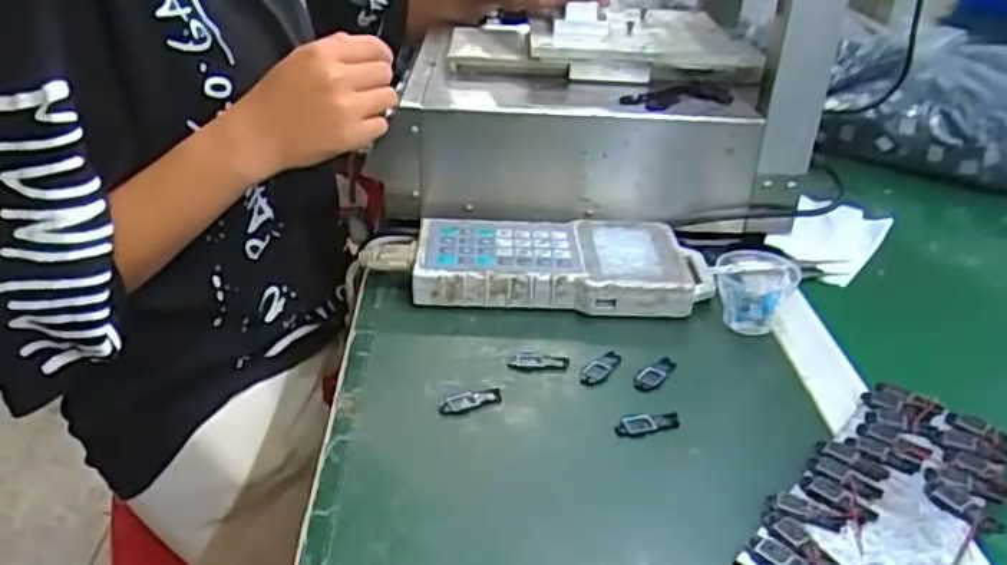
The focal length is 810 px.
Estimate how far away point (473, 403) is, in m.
0.502
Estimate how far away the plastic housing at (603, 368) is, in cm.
54.0
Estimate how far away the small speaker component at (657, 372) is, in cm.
53.7
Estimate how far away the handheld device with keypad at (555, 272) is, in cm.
63.1
